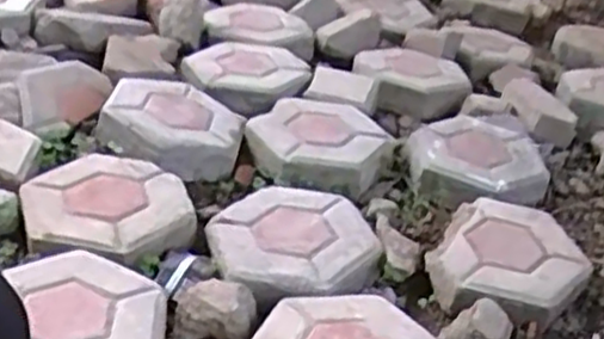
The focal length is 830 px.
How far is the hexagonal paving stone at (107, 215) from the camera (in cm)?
103.8
